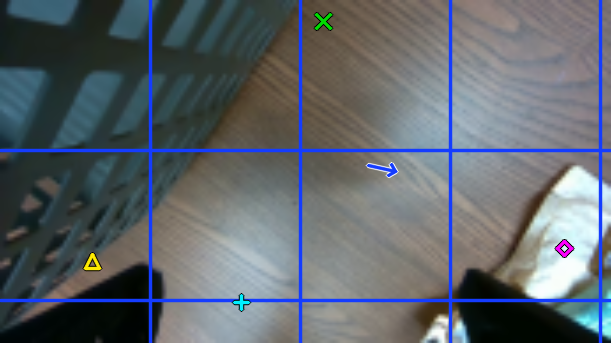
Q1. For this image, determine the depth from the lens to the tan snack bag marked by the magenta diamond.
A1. About 0.234 m.

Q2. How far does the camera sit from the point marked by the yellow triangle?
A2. About 0.336 m.

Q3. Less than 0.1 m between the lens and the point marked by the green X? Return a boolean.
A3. False

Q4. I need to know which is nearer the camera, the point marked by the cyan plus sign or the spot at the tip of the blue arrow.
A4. The spot at the tip of the blue arrow.

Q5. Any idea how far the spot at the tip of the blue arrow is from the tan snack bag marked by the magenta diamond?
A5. About 0.138 m.

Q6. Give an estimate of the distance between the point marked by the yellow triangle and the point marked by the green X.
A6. About 0.342 m.

